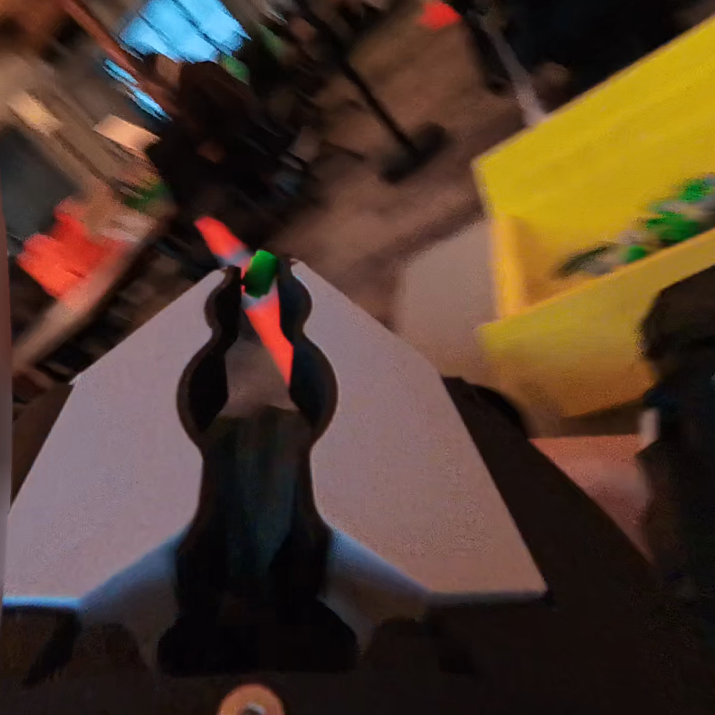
1. Distance of the point at (184, 607) from camera < 0.05 m?
No.
2. How far off is the tiny green brick located at (260, 269) from whoever took this picture in m?
That's 0.135 m.
3. How much distance separates the camera from the point at (275, 38) in m?
4.420 m from the camera.
